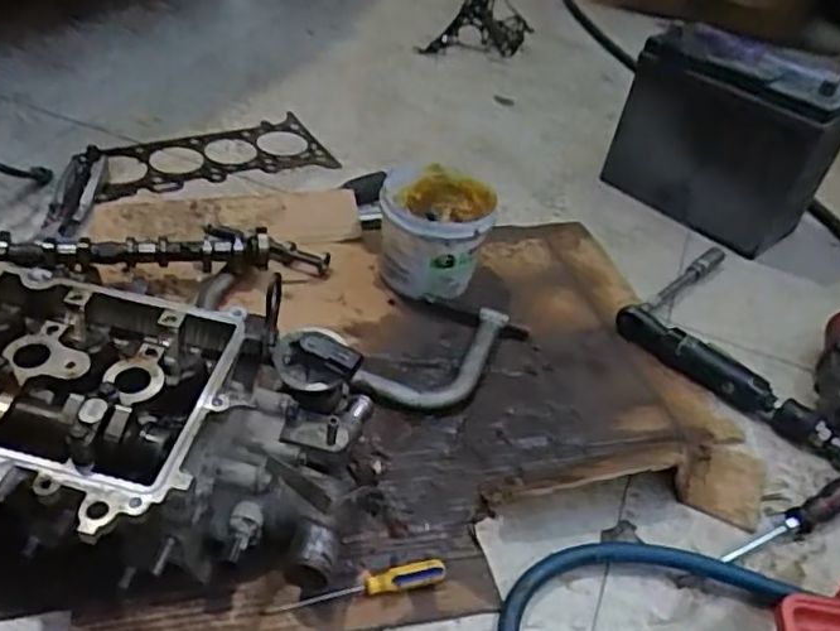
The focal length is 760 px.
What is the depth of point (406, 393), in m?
0.72
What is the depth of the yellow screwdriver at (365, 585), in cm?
54.3
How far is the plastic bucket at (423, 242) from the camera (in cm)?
83.3
